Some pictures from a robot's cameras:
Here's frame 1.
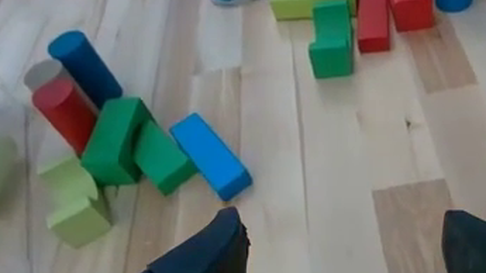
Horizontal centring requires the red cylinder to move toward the right.
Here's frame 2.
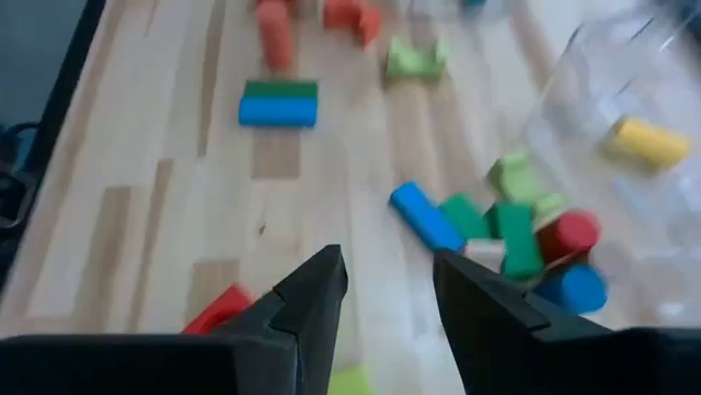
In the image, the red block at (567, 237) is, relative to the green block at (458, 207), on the right.
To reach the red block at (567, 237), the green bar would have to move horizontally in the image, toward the right.
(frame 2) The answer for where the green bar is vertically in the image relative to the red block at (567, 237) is up.
